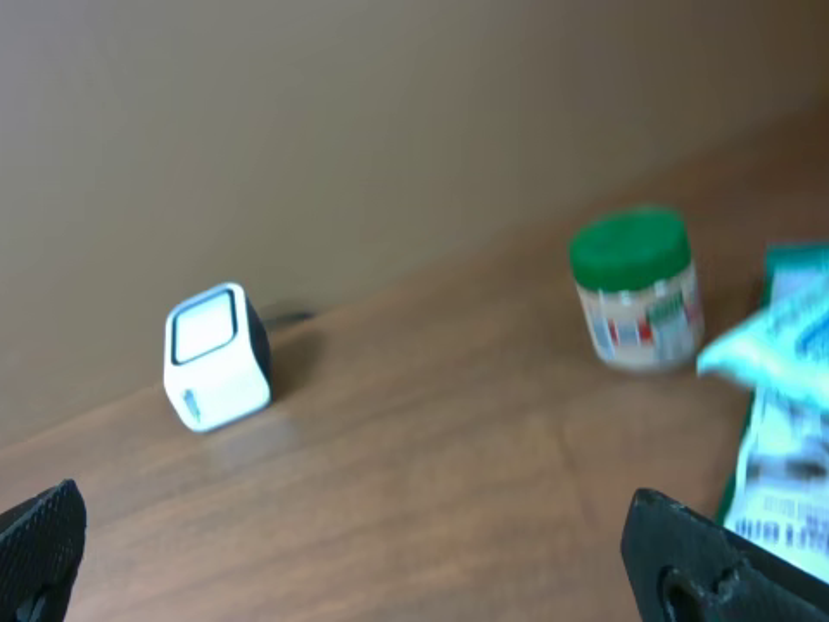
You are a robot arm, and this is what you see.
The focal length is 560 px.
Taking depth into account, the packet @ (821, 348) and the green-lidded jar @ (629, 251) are 3.9in apart.
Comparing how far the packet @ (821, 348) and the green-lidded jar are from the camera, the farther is the green-lidded jar.
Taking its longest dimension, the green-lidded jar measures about 3.9in.
